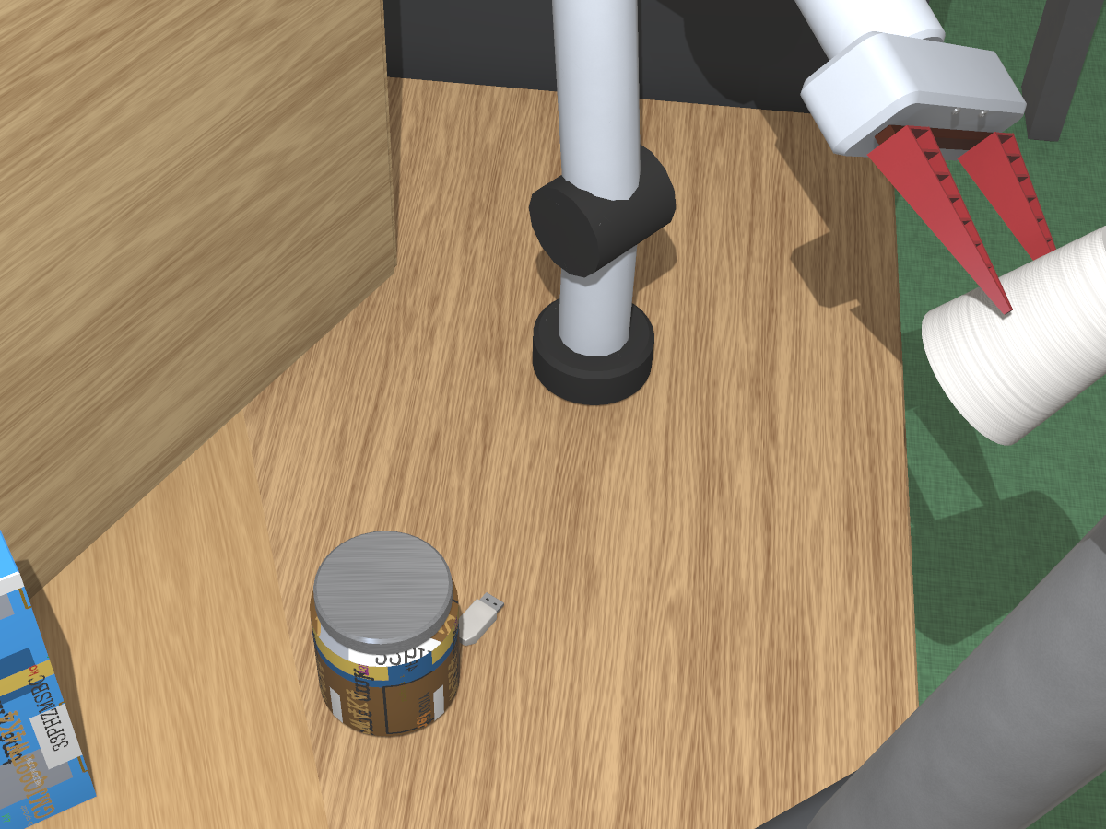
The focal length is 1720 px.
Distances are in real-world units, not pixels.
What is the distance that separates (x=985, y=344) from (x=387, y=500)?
0.449m

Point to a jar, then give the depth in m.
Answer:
(386,633), 0.966 m

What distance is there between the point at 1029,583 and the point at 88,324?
1.359 meters

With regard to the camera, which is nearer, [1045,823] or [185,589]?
[185,589]

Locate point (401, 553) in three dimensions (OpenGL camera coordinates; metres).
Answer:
(-0.088, -0.081, -1.003)

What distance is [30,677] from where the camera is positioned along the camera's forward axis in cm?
89.9

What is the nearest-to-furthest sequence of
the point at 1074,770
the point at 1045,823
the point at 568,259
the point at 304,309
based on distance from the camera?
the point at 1074,770 → the point at 568,259 → the point at 304,309 → the point at 1045,823

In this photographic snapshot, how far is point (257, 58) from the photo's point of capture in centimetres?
103.6

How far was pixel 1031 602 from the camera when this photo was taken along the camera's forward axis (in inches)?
21.66

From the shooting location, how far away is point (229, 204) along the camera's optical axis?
108.1 cm

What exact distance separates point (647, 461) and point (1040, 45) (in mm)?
1639

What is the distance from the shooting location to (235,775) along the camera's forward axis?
3.341 feet

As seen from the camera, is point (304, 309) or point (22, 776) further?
point (304, 309)

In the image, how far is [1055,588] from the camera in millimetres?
531

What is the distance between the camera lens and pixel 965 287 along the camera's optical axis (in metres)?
2.381

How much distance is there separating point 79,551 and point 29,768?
19.8cm

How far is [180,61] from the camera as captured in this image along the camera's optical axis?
976 mm

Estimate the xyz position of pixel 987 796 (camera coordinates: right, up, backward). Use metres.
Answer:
(0.153, -0.135, -0.608)
